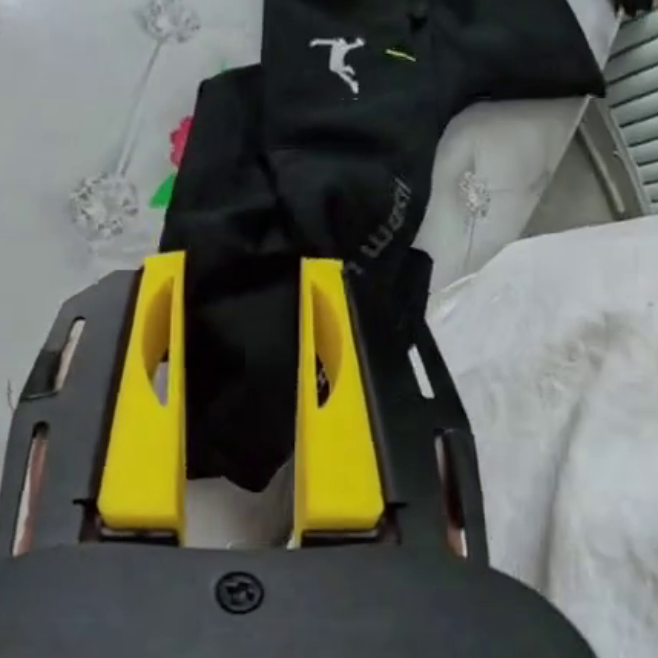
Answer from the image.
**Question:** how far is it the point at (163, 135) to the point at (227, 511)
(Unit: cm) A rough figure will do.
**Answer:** 18 centimetres.

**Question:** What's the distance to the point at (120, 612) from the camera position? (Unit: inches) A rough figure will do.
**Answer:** 2 inches.

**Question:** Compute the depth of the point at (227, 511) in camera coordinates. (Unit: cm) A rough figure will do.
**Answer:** 19 centimetres.

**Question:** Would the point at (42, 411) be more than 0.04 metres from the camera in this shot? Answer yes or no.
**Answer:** Yes.

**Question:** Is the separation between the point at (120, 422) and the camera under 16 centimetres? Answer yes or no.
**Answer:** Yes.

